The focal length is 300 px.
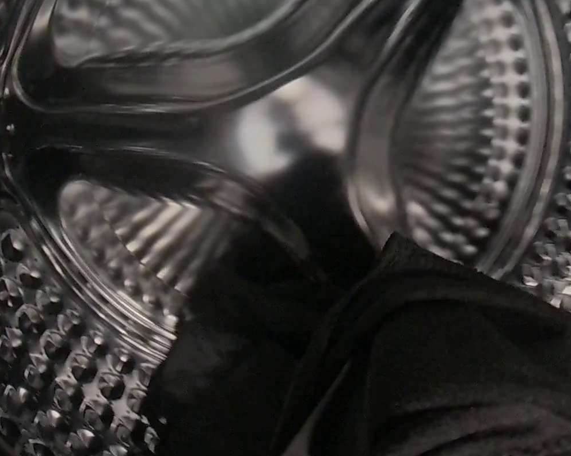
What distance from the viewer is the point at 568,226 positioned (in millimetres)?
190

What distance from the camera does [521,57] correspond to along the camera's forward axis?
18.7cm

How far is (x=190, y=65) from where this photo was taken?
18.3cm

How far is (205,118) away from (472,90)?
22.0 centimetres

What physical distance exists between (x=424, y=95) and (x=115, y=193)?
257 mm

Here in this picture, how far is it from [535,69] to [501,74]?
0.120 ft

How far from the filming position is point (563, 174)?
0.634ft

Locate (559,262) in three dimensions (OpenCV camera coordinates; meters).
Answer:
(0.243, 0.041, 0.197)

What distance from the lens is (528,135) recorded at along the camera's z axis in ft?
0.694

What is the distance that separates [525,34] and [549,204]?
17.0cm

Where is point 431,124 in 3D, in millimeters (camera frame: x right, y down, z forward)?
(117, -86, 215)

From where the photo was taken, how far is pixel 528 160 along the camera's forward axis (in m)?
0.220

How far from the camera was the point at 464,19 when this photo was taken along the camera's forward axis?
0.176 meters

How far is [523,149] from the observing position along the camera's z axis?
21.8 cm

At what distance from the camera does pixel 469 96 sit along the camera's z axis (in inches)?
8.24

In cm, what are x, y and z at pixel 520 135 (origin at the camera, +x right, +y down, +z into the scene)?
(21.9, -8.7, 21.5)

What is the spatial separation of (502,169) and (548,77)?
104mm
